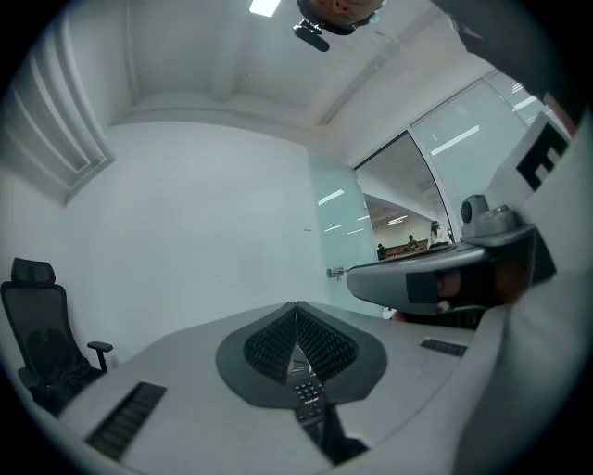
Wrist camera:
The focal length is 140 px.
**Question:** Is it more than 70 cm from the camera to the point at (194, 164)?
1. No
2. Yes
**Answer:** 2

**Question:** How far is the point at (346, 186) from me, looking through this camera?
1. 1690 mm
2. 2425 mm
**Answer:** 1

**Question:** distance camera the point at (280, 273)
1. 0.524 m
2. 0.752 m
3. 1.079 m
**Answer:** 3

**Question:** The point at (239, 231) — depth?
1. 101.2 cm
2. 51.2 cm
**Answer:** 1

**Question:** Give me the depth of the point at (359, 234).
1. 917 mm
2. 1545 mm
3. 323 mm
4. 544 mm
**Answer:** 2

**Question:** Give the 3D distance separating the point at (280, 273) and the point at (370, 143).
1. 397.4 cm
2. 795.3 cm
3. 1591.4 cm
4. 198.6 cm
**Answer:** 4

